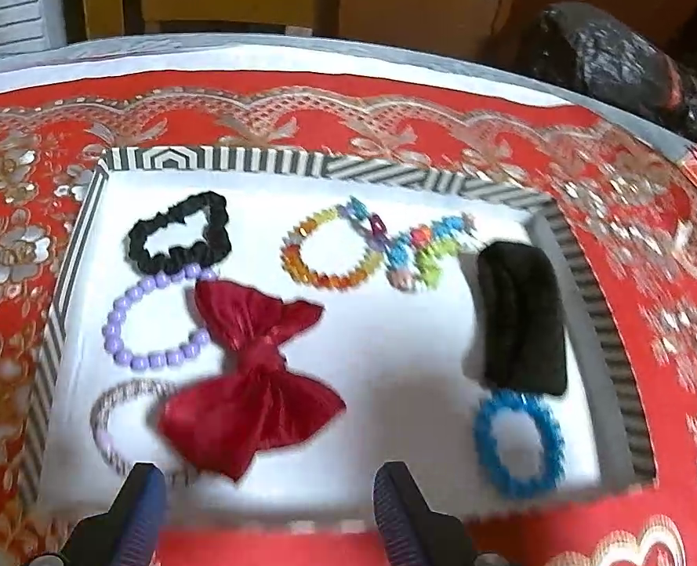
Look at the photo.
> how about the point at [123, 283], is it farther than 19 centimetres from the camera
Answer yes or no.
Yes.
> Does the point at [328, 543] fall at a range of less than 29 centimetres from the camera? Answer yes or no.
Yes.
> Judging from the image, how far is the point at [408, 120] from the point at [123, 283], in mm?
303 millimetres
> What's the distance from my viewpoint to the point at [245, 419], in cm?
Depth: 20.5 centimetres.
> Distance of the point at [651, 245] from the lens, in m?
It's 0.433 metres away.
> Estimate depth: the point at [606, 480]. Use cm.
Approximately 25.0 centimetres.
